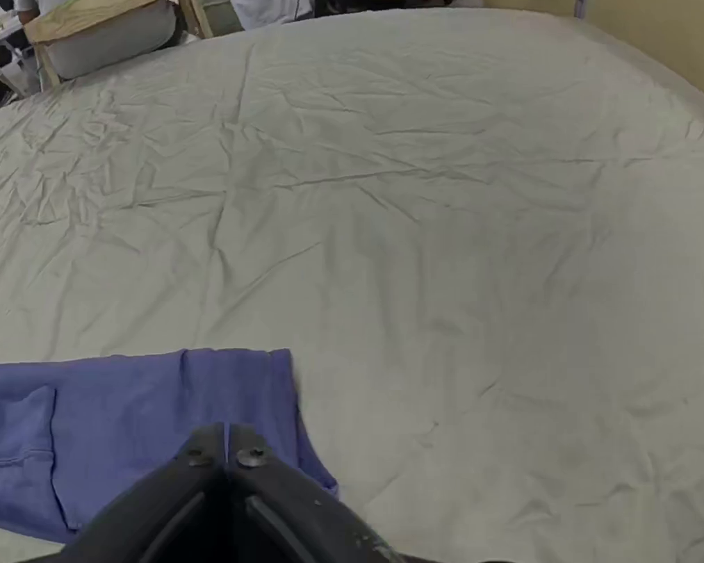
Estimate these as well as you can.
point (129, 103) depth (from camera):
23.9in
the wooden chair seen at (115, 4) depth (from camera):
26.9in
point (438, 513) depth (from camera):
8.2in
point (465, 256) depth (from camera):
13.1in
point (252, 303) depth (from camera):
12.1in
